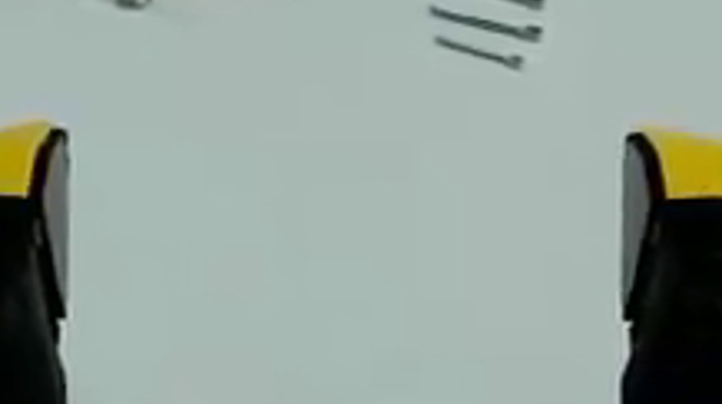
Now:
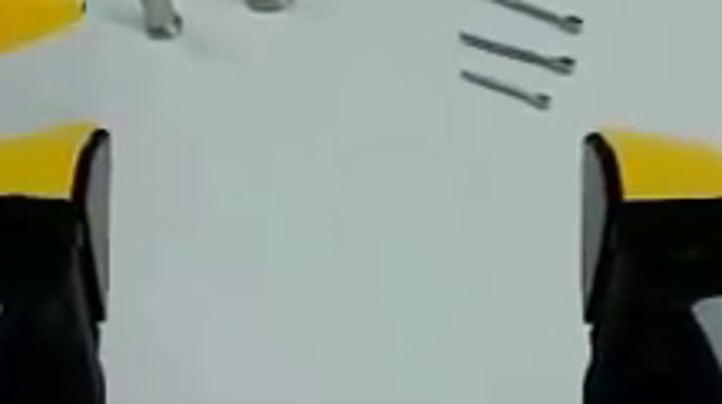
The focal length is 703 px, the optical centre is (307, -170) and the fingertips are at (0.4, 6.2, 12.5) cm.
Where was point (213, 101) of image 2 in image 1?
[184, 70]
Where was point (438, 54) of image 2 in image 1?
[410, 24]
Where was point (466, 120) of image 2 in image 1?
[442, 83]
